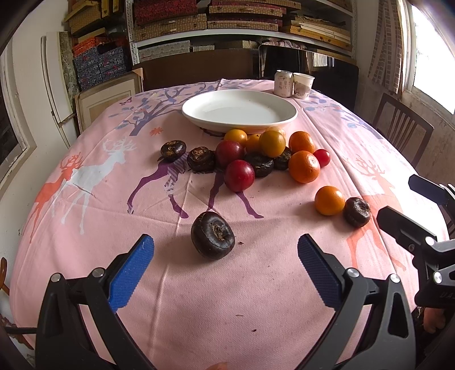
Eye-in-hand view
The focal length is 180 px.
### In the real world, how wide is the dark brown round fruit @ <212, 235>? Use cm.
It measures about 4.2cm.

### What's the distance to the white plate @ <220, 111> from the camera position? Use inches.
It's 15.6in away.

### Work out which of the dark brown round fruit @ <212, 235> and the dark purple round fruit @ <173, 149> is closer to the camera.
The dark brown round fruit.

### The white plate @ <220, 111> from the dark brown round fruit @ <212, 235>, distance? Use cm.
~33.6cm

